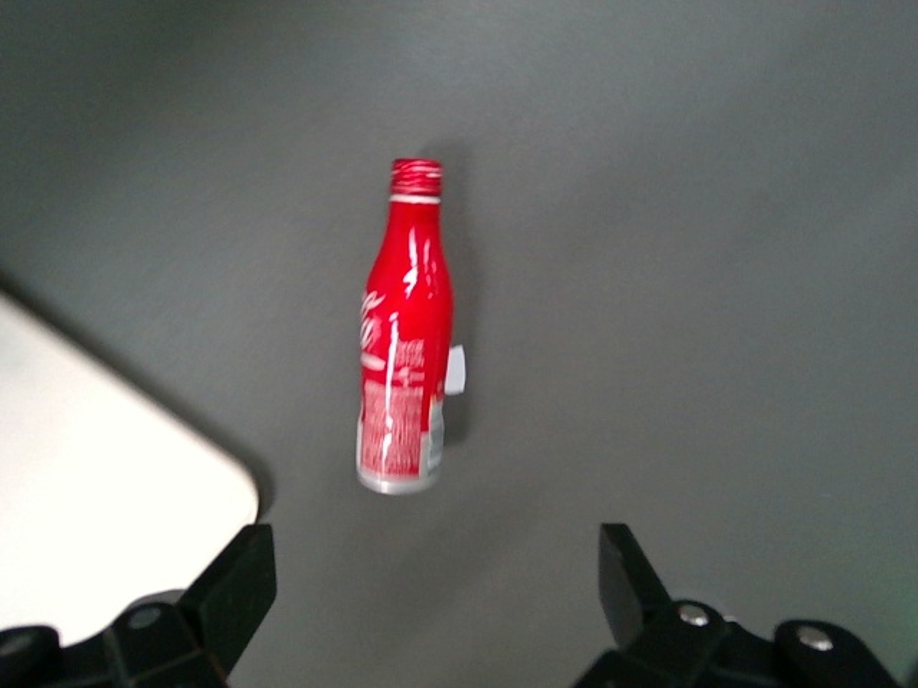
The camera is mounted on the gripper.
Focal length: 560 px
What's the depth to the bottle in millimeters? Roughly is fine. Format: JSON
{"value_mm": 298}
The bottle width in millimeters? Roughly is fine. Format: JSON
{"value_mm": 49}
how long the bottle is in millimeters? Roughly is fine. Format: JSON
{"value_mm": 184}
